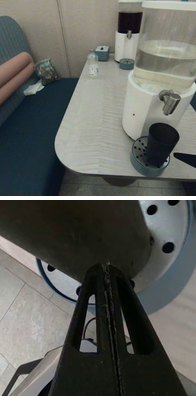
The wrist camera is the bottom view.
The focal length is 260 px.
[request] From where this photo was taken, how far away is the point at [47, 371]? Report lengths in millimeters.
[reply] 822
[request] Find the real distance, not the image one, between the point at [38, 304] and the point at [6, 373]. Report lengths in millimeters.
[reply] 345
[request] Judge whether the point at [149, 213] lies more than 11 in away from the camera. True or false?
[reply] False.
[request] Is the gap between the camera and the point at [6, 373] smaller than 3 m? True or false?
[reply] True.
